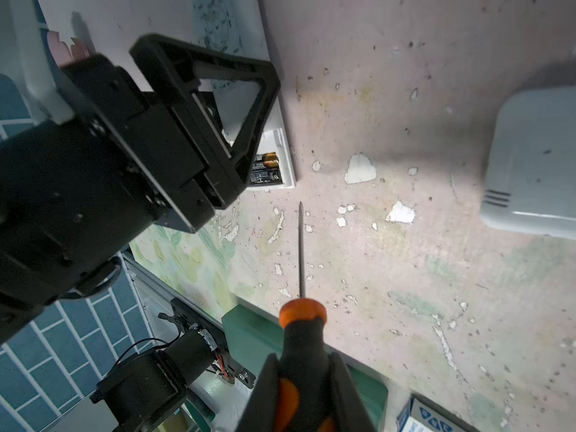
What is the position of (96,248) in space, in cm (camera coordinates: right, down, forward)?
(-8.1, 1.3, 10.8)

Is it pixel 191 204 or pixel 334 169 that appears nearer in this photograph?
pixel 191 204

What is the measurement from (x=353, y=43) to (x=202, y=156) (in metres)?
0.097

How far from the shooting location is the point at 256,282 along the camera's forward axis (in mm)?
267

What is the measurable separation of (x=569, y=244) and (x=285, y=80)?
0.170 metres

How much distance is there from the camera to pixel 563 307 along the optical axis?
0.356 ft

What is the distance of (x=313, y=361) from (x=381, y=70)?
0.431 ft

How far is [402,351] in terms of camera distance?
6.95 inches

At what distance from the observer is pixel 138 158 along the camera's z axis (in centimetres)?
9.4

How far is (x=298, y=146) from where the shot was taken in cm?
17.4

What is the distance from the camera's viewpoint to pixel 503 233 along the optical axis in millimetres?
115

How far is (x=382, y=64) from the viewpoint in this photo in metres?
0.126

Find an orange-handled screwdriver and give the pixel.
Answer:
(301, 328)

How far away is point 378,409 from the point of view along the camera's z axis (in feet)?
0.611

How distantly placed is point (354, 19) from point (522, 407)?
0.231 m

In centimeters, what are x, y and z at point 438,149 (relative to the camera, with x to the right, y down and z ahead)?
(7.7, -3.2, 12.1)

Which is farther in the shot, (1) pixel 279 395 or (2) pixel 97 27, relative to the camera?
(2) pixel 97 27

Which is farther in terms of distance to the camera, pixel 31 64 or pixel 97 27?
pixel 97 27
